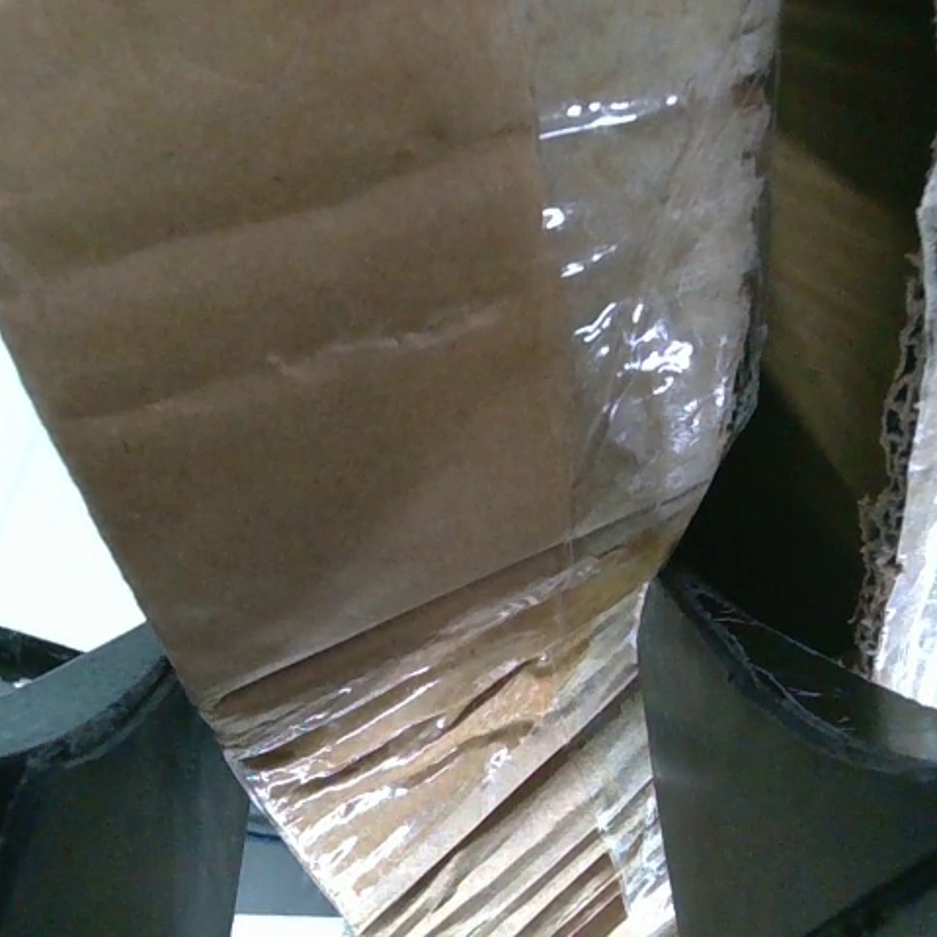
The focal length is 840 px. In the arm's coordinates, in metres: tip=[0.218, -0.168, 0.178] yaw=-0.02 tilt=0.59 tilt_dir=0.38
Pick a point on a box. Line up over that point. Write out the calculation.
Box: pixel (305, 332)
Spot straight below the gripper: (458, 570)
Offset right in the picture: about -0.031 m
Offset up in the picture: about 0.070 m
Picture right, in the arm's axes = (cos(yaw), sin(yaw)) = (cos(-0.02), sin(-0.02)) = (1.000, -0.020)
Picture up, in the arm's axes = (-sin(yaw), cos(yaw)) = (0.020, 1.000)
Move = offset right * picture right + offset up * picture up = -0.031 * (1.000, -0.020) + 0.070 * (0.020, 1.000) = (-0.030, 0.071) m
Target = tip + move = (0.218, -0.168) + (-0.030, 0.071) = (0.188, -0.097) m
Distance to move = sqrt((-0.030)^2 + 0.071^2) = 0.077 m
Lined up before the move (within 0.02 m)? 0.077 >= 0.02, so no
